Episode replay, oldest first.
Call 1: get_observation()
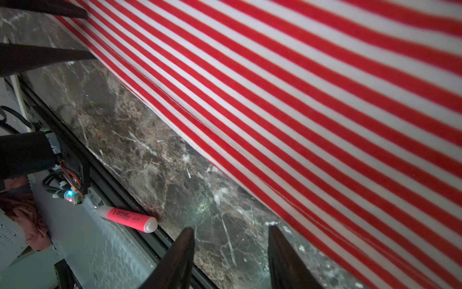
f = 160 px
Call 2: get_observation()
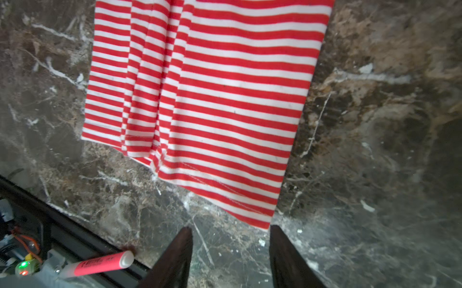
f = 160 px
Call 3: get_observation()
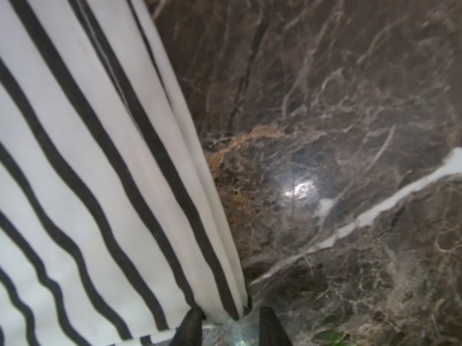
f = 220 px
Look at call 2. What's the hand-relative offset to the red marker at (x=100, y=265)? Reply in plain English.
Relative to the gripper's fingertips, the red marker at (x=100, y=265) is positioned 6.0 inches left, 4.7 inches down and 1.9 inches forward.
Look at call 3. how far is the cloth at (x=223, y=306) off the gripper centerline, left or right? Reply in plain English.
The sideways correction needed to align the end effector with the cloth at (x=223, y=306) is 0.1 inches left.
